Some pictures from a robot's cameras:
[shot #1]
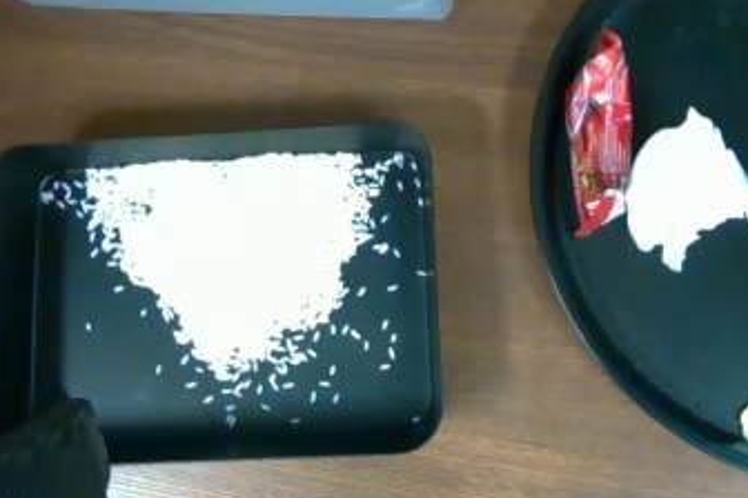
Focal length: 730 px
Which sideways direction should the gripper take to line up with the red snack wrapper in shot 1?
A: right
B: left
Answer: A
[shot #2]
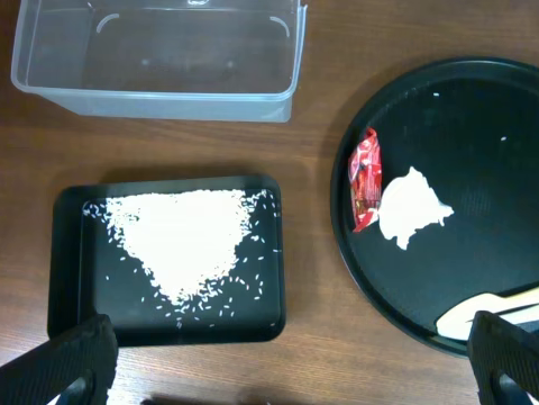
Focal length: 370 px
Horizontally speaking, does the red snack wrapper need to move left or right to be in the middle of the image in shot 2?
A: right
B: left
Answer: B
